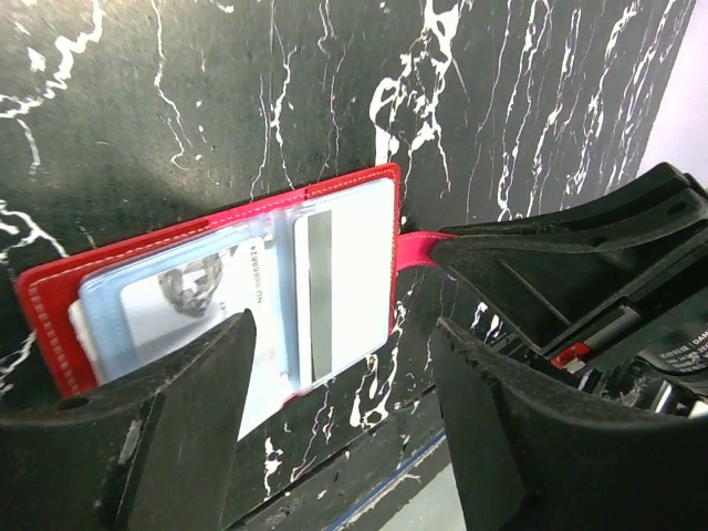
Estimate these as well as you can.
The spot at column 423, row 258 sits 24.5cm from the camera.
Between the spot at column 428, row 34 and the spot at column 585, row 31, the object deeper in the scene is the spot at column 585, row 31.
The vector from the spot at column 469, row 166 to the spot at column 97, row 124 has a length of 20.7cm.
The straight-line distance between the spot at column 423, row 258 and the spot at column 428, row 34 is 11.2cm.
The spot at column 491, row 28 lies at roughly 23.3cm from the camera.
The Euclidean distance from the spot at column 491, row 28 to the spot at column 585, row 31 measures 13.7cm.
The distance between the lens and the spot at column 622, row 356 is 20.7cm.
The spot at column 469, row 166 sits 26.5cm from the camera.
